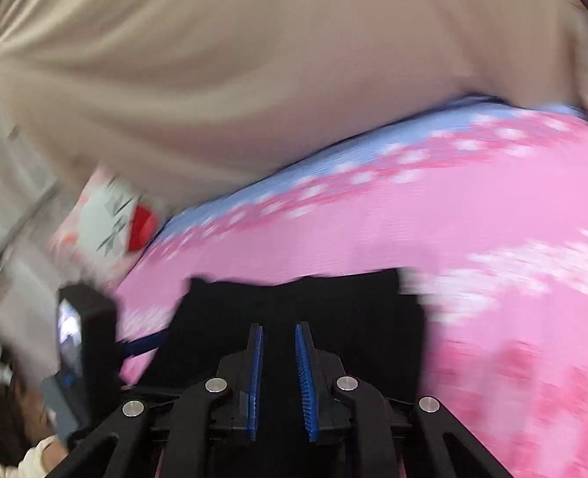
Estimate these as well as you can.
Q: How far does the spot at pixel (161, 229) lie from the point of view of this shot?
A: About 0.790m.
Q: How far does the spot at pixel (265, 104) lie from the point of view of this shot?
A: About 0.432m.
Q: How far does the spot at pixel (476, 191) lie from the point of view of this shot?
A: About 0.277m.
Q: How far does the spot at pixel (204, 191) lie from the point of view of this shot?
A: About 0.650m.
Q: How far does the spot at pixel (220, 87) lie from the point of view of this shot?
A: About 0.403m.
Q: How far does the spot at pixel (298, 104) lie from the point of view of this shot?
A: About 0.437m.
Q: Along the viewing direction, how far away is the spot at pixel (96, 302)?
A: About 0.128m.
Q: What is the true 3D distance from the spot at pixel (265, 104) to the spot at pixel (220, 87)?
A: About 0.086m.
